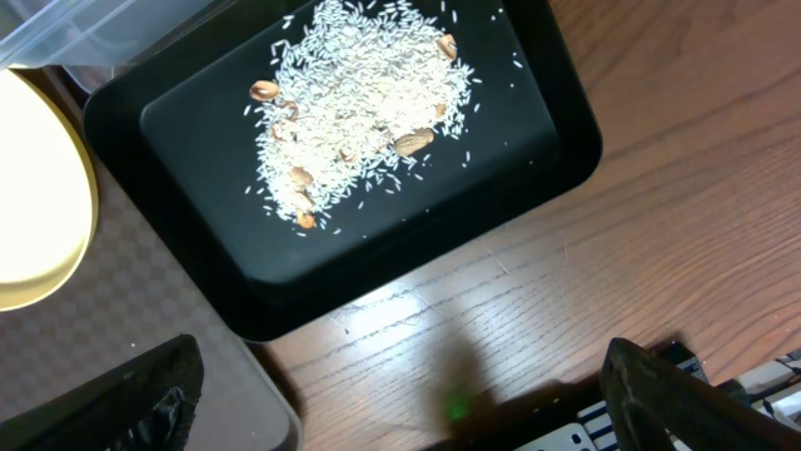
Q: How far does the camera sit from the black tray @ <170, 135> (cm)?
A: Maybe 27.7 cm.
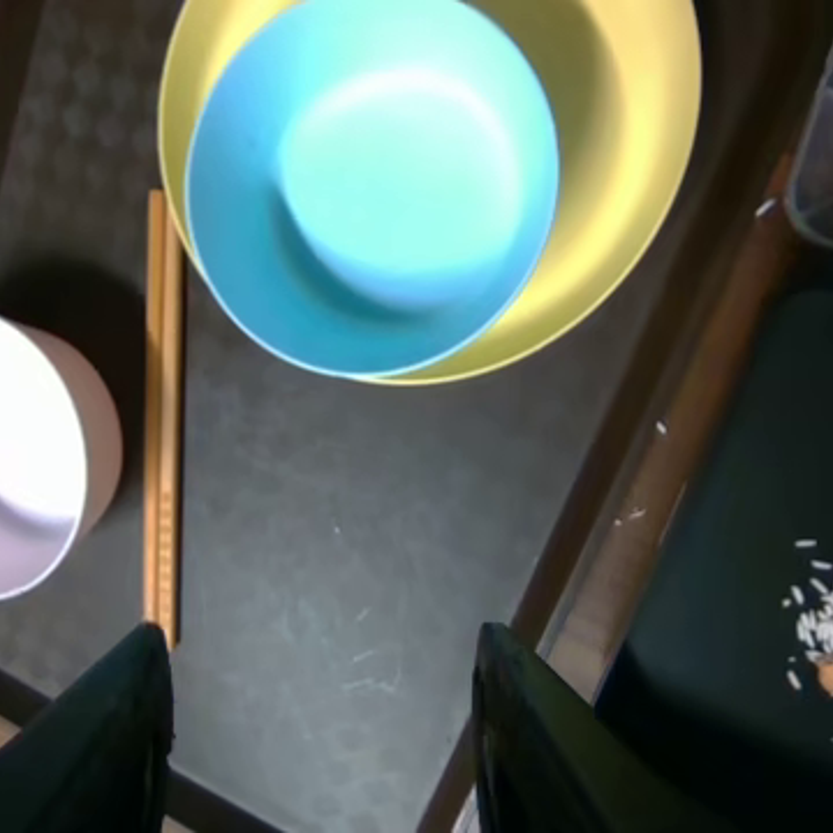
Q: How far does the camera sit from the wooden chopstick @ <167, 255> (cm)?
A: Maybe 30.7 cm.
